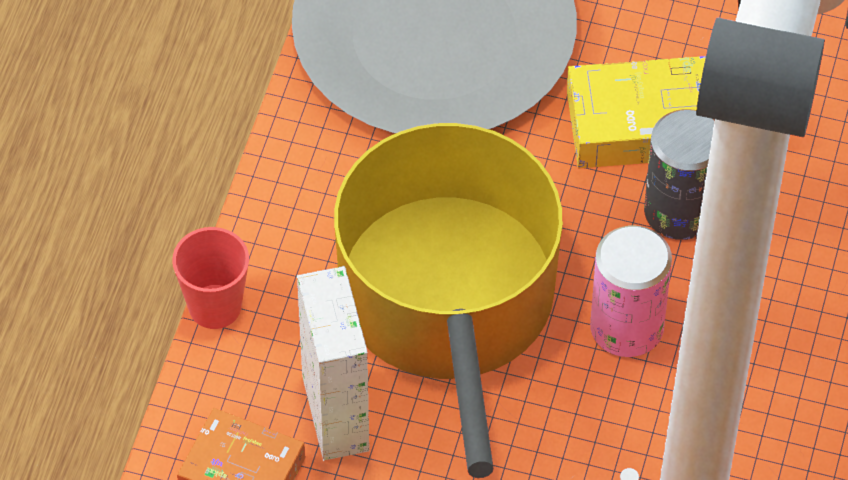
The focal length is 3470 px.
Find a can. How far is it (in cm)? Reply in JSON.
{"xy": [677, 173], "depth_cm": 307.1}
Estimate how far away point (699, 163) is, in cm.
306.4
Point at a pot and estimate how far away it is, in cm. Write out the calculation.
Position in the image: (450, 258)
Opposite edges: (350, 287), (550, 310)
Size in pixels = √((550 - 350)² + (310 - 287)²) = 201 px
Actual size ≈ 18.6 cm
Depth = focal length · actual size / size in pixels = 3470 · 18.6 / 201 = 321.1 cm
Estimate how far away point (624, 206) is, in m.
3.184
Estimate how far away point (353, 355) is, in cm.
290.1
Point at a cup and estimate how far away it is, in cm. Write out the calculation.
Position in the image: (212, 275)
Opposite edges: (200, 324), (216, 227)
Size in pixels = √((216 - 200)² + (324 - 227)²) = 98 px
Actual size ≈ 9.1 cm
Depth = focal length · actual size / size in pixels = 3470 · 9.1 / 98 = 322.2 cm
